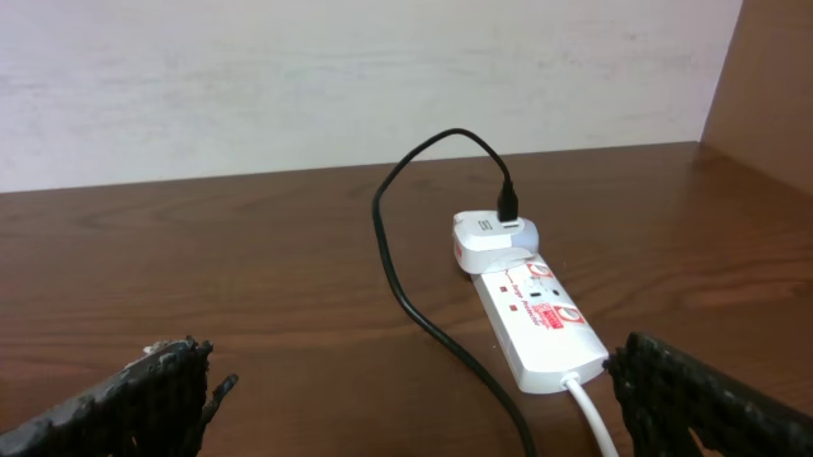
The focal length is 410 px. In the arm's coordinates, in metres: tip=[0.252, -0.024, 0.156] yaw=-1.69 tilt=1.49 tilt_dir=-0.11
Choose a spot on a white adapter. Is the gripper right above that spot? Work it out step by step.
White adapter: pixel (494, 239)
Spot straight below the gripper: below the image
Gap right in the image ≈ 0.069 m
Gap up in the image ≈ 0.230 m
Image right, in the arm's axes = (cos(yaw), sin(yaw)) = (cos(-1.69), sin(-1.69)) = (-0.119, -0.993)
Image up, in the arm's axes = (-sin(yaw), cos(yaw)) = (0.993, -0.119)
Move = gap right · image right + gap up · image up = 0.069 · (-0.119, -0.993) + 0.230 · (0.993, -0.119) = (0.220, -0.096) m
Target = tip + move = (0.252, -0.024) + (0.220, -0.096) = (0.472, -0.120) m
Length of the move = √(0.220² + (-0.096)²) = 0.240 m
Lined up (within 0.02 m)? 0.240 ≥ 0.02, so no
